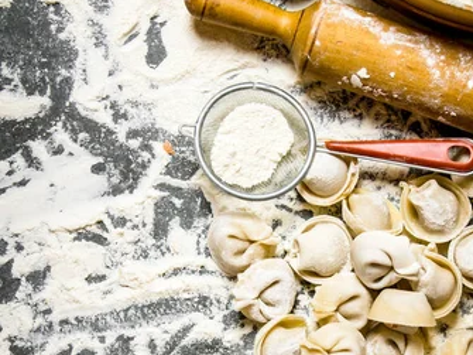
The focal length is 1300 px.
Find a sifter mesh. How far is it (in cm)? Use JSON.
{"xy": [285, 164], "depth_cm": 69.1}
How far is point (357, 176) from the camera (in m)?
0.694
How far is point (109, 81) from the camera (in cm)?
70.6
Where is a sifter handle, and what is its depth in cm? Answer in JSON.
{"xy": [418, 153], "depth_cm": 67.7}
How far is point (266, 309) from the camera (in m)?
0.684
